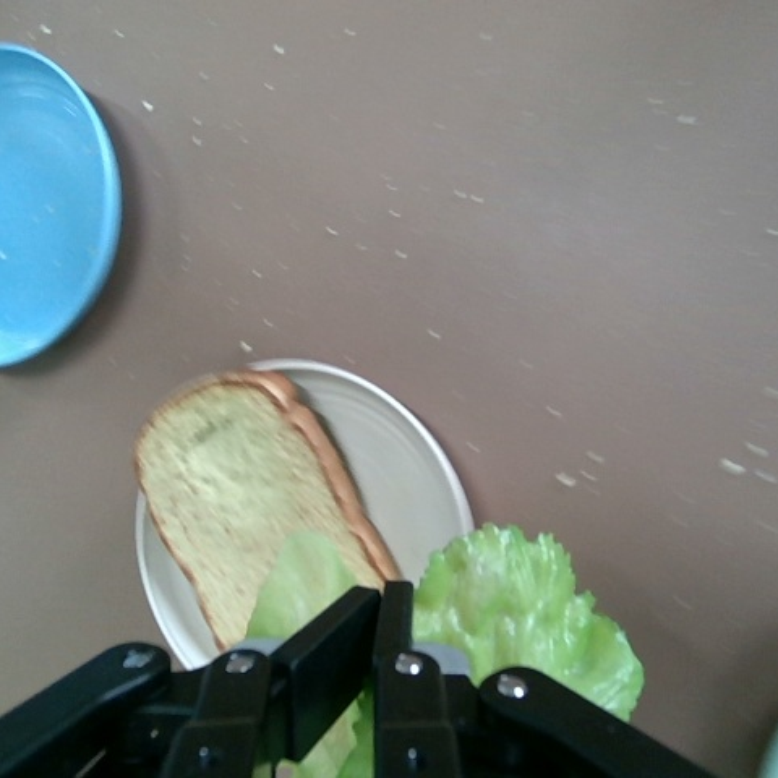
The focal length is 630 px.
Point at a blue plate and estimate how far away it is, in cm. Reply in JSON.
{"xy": [8, 193], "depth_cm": 41.7}
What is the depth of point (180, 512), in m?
0.340
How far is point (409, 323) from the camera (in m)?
0.336
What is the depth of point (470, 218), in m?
0.325
